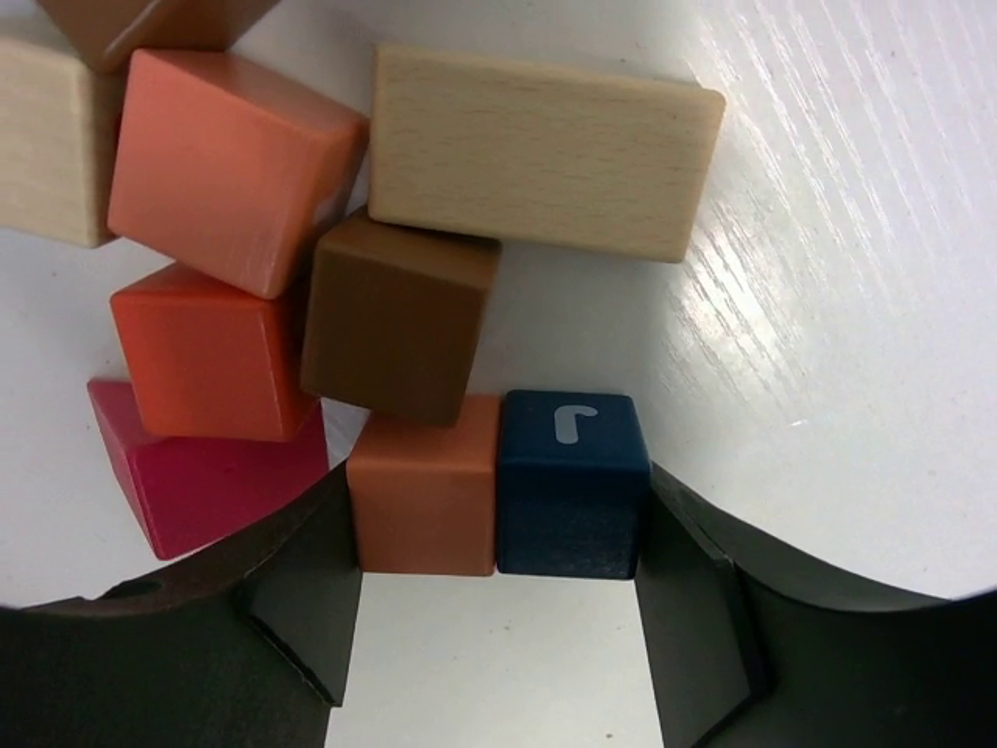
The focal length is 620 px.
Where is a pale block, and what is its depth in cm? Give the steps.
Position in the image: (503, 148)
Edges: (373, 131), (704, 176)
Apparent span = √((704 − 373)² + (176 − 131)²) = 334 px
Real span ≈ 5.8 cm
Depth = focal length × real span ÷ apparent span = 620 × 5.8 ÷ 334 = 10.8 cm
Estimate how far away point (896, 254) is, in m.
0.124
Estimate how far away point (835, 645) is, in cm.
5.5
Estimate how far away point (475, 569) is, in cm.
12.6
